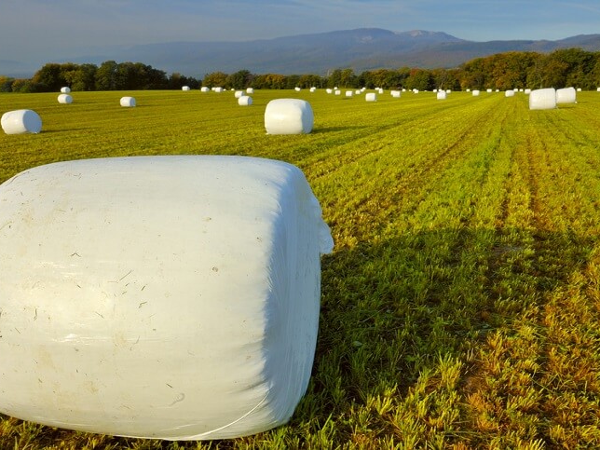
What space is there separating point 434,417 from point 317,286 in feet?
4.11

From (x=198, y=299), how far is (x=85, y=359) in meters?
0.66

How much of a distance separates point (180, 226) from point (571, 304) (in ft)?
13.4

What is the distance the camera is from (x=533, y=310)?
4559mm

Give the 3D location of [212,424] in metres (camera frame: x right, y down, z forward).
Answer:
(-0.48, 1.10, 2.54)

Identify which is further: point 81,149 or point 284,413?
point 81,149

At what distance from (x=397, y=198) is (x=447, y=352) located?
17.3 ft

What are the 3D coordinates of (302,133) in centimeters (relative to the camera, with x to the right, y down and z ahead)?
(9, -371, 1883)

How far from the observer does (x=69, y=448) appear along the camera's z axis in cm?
281

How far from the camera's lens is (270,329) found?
2431 millimetres

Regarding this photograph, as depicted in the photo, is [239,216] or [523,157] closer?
[239,216]

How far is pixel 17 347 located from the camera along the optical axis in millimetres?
2359

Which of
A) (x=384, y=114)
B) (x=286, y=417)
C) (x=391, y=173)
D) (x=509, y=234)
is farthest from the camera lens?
(x=384, y=114)

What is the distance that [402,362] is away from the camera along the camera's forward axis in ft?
12.2

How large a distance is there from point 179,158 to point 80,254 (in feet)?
3.30

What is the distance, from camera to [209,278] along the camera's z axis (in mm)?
2335

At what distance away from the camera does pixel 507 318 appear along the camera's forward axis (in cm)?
447

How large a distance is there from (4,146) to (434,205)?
1614cm

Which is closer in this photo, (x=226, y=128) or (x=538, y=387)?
(x=538, y=387)

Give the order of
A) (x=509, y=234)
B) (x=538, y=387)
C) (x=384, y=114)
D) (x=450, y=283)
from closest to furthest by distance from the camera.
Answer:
(x=538, y=387) → (x=450, y=283) → (x=509, y=234) → (x=384, y=114)

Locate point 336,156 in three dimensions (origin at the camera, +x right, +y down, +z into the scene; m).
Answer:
(1.08, -2.05, 13.79)

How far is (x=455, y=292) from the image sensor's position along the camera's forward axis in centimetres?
492

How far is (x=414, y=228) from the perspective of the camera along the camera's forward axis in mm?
6985
